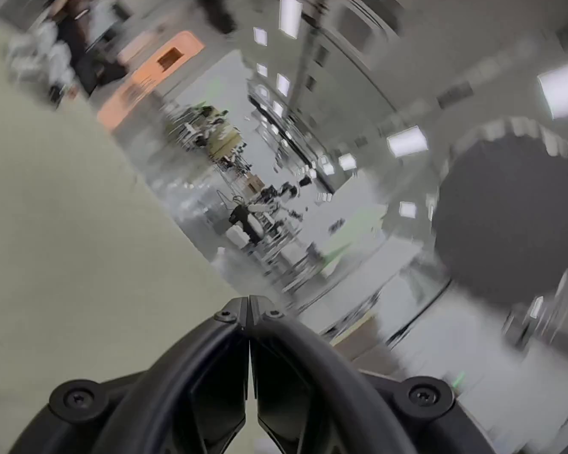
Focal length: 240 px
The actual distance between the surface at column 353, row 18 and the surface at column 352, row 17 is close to 0.1 feet.
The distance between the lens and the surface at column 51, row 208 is 1.1 feet.
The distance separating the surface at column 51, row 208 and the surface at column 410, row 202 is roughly 24.5 feet.
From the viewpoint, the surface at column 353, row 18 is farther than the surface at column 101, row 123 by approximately 5.3 feet.
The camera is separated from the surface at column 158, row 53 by 16.4 feet.
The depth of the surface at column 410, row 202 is 21.3 feet.
